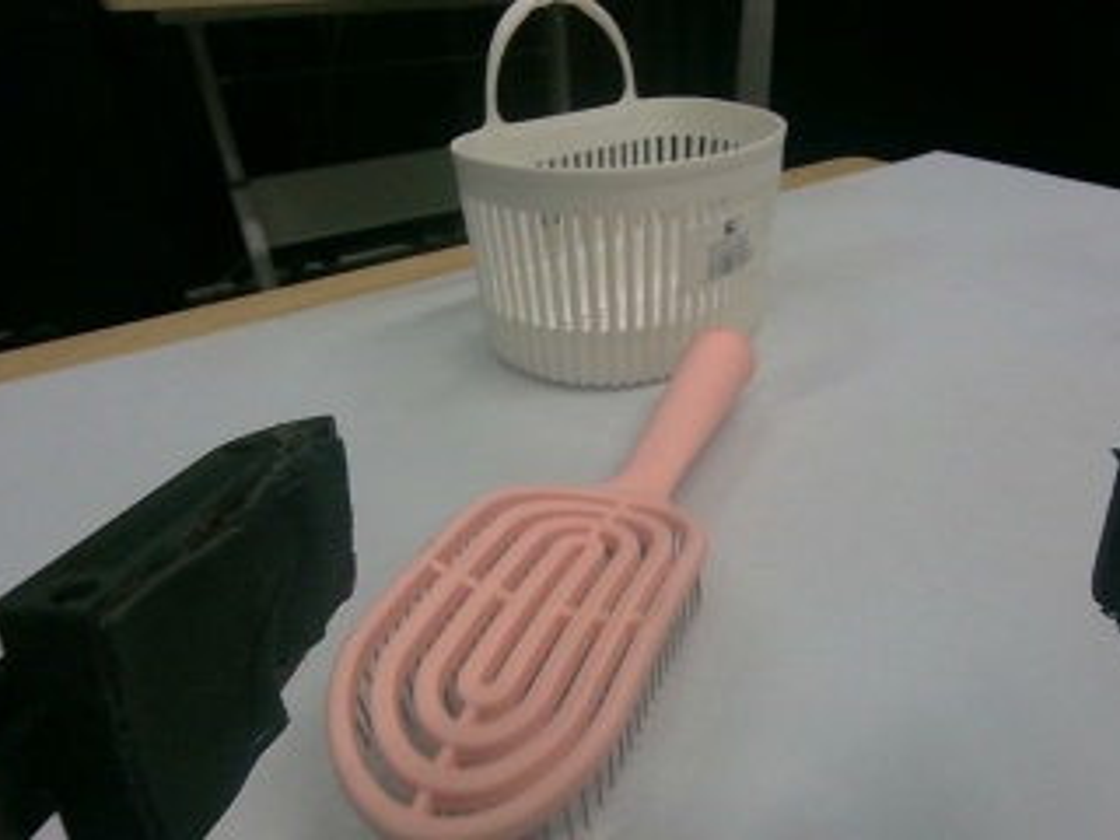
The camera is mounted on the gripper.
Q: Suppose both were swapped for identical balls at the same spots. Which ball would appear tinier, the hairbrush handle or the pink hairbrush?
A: the hairbrush handle
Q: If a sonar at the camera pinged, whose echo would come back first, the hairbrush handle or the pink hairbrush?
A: the pink hairbrush
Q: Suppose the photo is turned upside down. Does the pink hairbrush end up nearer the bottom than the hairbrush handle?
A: no
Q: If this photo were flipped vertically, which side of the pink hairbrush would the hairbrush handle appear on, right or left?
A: right
